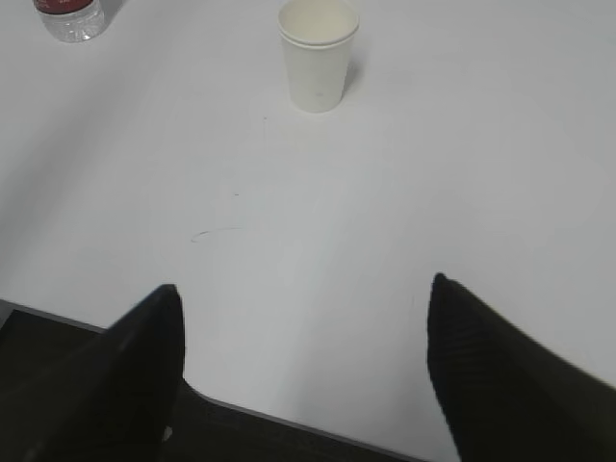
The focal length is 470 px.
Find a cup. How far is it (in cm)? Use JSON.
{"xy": [318, 28], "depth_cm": 45.6}
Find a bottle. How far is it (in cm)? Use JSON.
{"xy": [73, 21], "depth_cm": 51.8}
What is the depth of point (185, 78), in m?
0.497
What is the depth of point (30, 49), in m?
0.520
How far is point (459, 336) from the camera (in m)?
0.102
